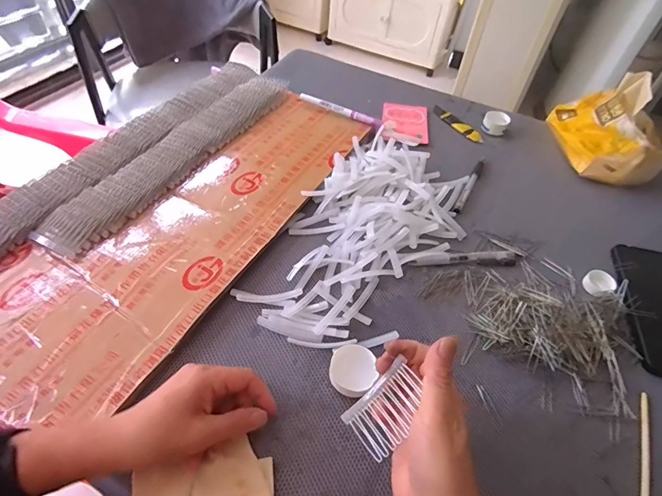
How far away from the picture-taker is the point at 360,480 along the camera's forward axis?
0.31 meters

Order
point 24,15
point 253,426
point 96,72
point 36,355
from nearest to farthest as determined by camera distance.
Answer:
point 253,426 → point 36,355 → point 96,72 → point 24,15

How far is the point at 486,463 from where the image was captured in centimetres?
32.6

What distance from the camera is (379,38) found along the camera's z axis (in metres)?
2.31

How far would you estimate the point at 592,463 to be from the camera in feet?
1.09

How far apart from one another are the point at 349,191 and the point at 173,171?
0.728 ft

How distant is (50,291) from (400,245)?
0.37 m

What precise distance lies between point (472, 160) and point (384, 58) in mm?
2054

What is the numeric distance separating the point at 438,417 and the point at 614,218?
16.86 inches

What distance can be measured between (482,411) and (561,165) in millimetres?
402

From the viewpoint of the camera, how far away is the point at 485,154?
23.39 inches

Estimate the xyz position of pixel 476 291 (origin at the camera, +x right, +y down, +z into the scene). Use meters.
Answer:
(0.156, 0.047, 0.433)

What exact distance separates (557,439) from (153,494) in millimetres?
327

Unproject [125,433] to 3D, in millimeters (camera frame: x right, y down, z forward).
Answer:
(-141, 127, 267)

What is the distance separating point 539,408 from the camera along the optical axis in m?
0.36

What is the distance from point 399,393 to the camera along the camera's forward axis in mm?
293

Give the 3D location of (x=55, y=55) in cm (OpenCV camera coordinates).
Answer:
(-134.9, -93.9, 197.3)

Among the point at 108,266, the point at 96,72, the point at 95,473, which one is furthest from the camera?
the point at 96,72

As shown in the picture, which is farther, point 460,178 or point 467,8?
point 467,8

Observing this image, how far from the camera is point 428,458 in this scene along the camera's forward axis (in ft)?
0.77

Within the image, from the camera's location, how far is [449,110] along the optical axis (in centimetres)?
66.7

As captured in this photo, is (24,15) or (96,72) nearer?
(96,72)

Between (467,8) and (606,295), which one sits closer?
(606,295)
